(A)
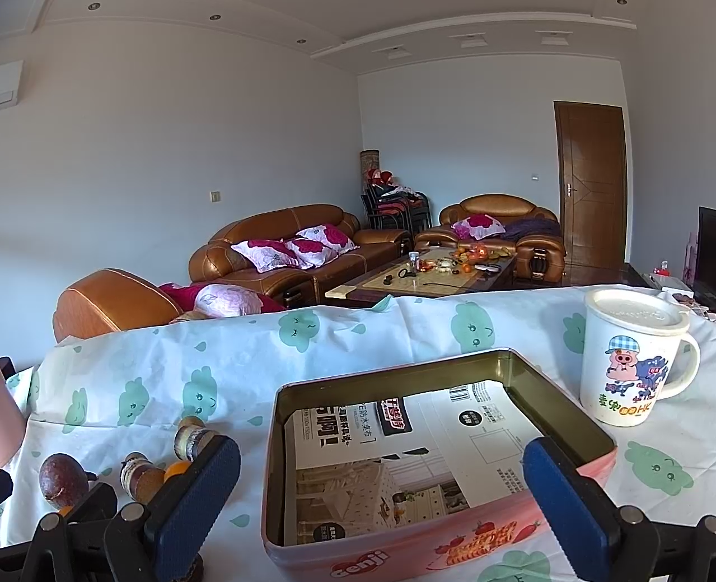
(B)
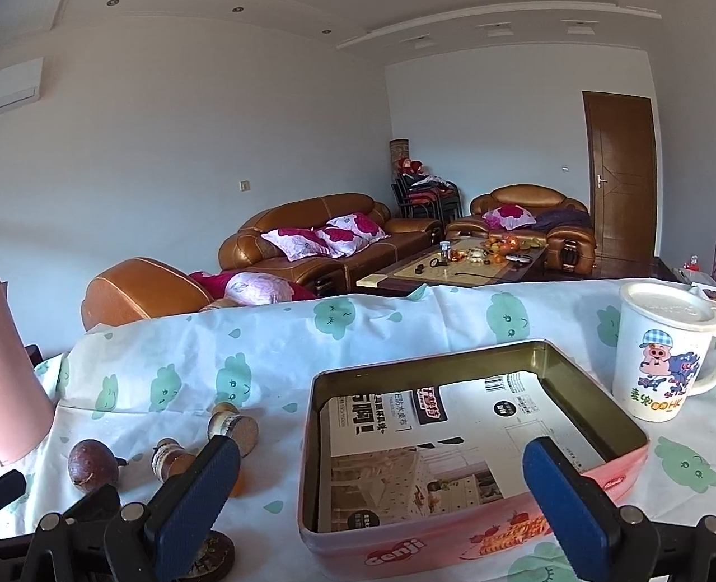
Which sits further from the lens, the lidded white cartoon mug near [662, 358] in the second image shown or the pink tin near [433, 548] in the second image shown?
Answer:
The lidded white cartoon mug
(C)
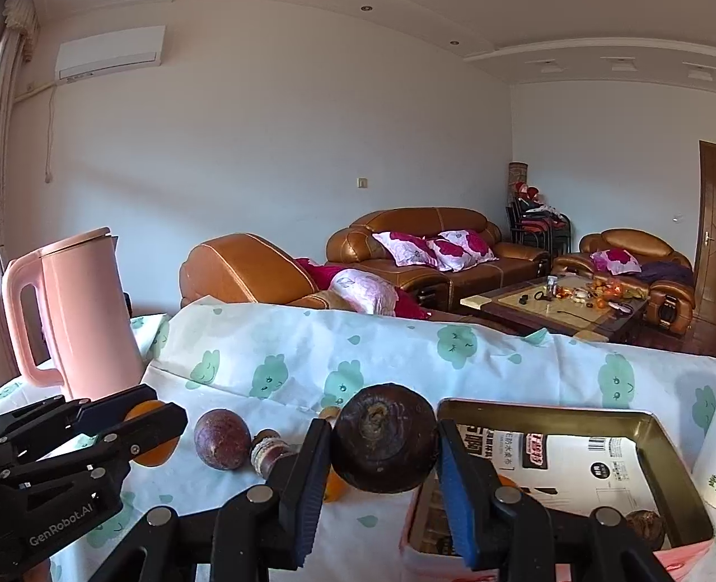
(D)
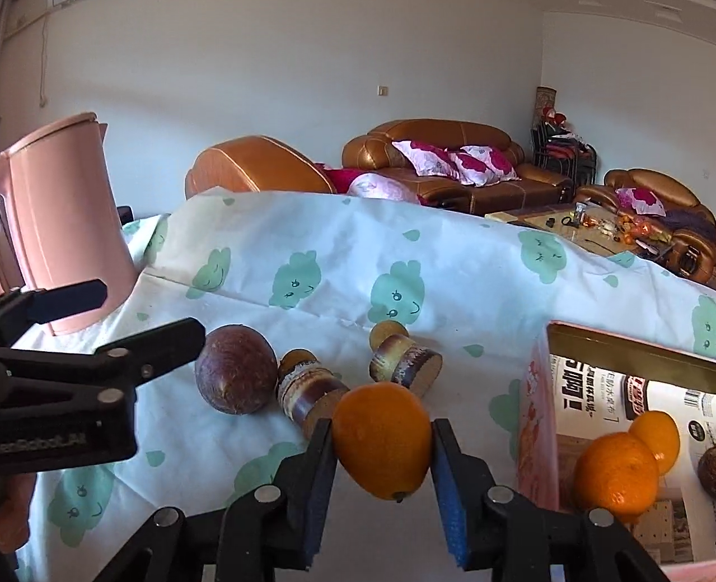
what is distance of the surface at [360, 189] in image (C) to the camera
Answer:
293.8 cm
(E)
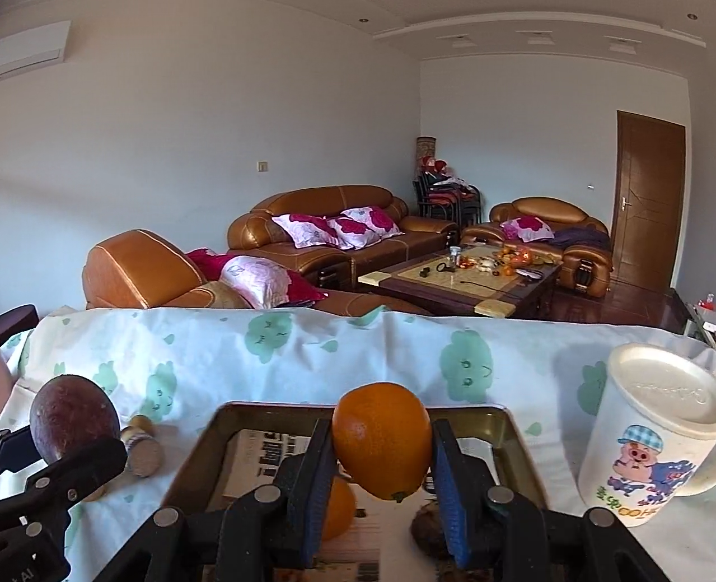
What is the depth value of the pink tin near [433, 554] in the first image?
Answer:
12.8 cm
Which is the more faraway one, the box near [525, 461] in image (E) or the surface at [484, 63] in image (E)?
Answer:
The surface at [484, 63] in image (E)
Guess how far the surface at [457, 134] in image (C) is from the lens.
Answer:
350.7 cm
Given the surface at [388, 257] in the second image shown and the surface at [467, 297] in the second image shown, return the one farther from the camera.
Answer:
The surface at [388, 257] in the second image shown
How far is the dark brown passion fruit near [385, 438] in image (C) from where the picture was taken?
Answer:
9.9 cm
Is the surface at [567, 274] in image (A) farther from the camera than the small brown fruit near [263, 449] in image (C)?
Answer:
Yes
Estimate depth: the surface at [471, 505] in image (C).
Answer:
6.6 cm
